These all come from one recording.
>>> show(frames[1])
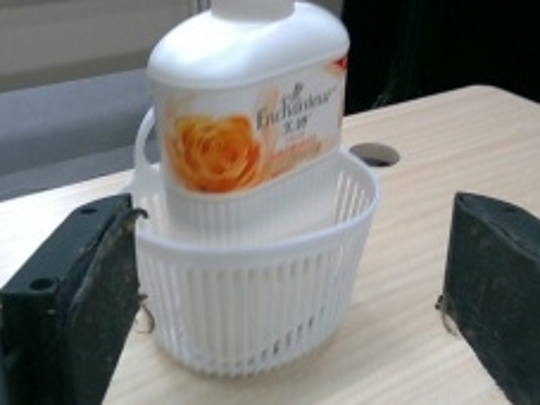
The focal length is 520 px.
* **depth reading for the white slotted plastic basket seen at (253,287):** 0.247 metres.
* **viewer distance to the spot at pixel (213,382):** 0.288 metres.
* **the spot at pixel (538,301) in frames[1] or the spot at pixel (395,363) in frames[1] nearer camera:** The spot at pixel (538,301) in frames[1].
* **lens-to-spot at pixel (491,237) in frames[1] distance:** 0.089 metres.
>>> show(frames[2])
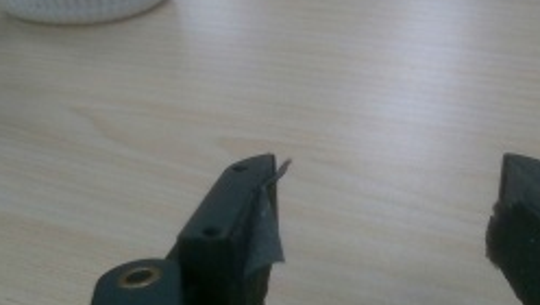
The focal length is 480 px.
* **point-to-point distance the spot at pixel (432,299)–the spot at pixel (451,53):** 0.175 metres.
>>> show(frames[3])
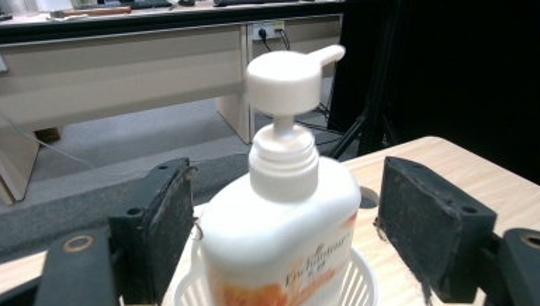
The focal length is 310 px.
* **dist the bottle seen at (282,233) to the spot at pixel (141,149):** 1.803 metres.
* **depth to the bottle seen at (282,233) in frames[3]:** 0.142 metres.
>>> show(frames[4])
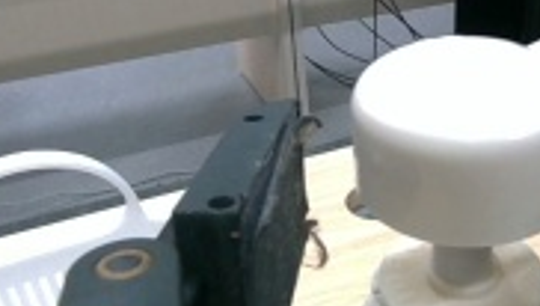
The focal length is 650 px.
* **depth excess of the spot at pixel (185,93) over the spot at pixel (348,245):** 1.792 metres.
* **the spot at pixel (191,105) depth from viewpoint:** 2.160 metres.
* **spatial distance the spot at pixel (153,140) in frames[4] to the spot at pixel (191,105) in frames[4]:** 0.229 metres.
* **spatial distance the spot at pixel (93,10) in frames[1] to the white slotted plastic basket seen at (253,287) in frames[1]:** 1.441 metres.
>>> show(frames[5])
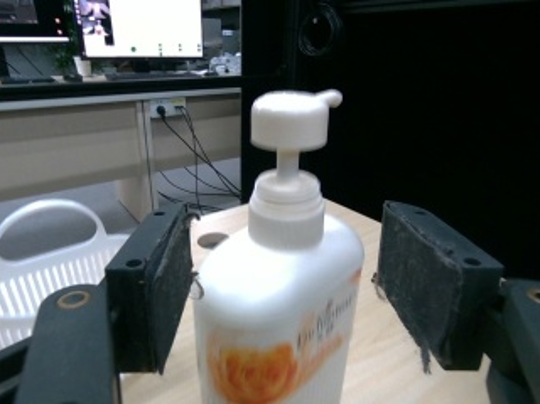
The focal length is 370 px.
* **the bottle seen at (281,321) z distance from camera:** 0.154 metres.
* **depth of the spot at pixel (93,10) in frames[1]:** 1.460 metres.
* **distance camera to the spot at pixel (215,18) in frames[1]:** 0.214 metres.
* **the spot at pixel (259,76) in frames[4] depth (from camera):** 2.059 metres.
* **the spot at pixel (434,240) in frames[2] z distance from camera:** 0.164 metres.
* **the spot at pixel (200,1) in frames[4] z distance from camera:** 1.646 metres.
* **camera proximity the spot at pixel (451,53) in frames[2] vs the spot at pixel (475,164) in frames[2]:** The spot at pixel (475,164) in frames[2].
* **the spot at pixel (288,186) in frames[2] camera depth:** 0.195 metres.
